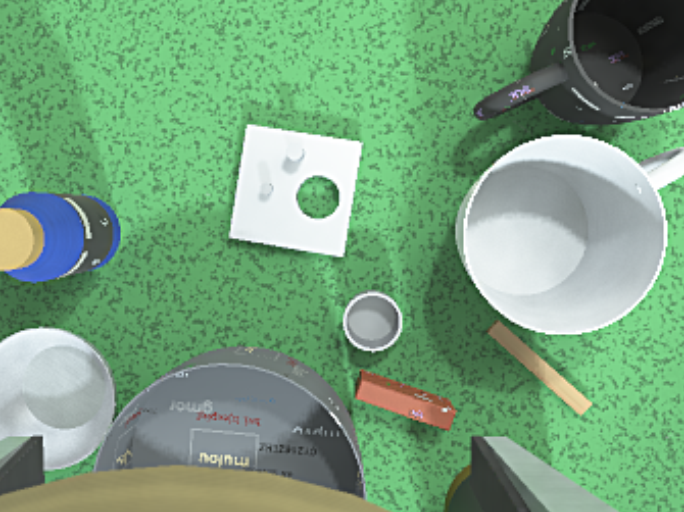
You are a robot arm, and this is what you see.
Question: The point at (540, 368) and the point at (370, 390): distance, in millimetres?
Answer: 105

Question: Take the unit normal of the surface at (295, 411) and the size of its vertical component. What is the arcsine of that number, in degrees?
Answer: 90

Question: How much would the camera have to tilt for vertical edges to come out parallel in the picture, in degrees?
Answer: 87

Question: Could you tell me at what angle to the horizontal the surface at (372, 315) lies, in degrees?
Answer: 0

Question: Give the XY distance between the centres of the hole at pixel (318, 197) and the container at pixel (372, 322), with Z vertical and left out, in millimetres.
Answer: 79

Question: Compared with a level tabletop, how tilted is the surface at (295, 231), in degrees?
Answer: 0

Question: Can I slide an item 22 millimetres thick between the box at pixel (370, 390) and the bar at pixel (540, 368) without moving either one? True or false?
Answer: true

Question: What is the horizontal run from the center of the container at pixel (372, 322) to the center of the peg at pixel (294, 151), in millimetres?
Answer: 108

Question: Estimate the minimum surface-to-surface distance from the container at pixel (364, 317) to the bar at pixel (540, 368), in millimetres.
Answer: 54

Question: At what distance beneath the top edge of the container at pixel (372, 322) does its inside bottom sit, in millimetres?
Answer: 24

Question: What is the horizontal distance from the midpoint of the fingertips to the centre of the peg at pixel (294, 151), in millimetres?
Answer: 90

